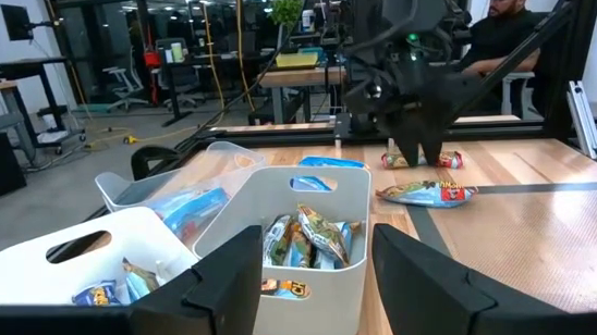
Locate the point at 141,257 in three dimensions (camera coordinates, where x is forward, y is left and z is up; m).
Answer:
(0.342, 0.157, -0.090)

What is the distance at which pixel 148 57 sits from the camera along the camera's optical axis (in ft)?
13.040

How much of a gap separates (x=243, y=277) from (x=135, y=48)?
478.1 cm

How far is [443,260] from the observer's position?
8.0 centimetres

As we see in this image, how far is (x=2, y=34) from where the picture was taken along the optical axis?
3.591 meters

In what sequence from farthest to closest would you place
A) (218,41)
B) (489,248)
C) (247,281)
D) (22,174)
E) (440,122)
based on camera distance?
(218,41) > (22,174) > (440,122) > (489,248) > (247,281)

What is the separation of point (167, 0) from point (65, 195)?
2.369 meters

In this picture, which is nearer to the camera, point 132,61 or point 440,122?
point 440,122

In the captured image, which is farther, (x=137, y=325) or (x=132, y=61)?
(x=132, y=61)

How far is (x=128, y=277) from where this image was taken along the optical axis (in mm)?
317

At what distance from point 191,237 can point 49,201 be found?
9.202 ft

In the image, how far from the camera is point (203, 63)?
12.781 feet

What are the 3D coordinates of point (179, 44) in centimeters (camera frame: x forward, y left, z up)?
(379.8, 128.5, 132.8)

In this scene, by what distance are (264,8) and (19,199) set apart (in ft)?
9.128

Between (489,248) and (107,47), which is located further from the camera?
(107,47)

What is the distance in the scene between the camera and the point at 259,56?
3.709m

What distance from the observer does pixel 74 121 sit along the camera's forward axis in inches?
163.39

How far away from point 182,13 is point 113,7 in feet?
2.837

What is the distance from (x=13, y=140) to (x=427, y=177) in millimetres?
4174

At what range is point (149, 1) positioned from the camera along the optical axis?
3.849 m

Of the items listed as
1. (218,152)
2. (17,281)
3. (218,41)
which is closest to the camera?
(17,281)

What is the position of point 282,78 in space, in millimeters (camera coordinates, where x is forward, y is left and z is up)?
(1850, 83, 459)

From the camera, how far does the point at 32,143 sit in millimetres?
3386
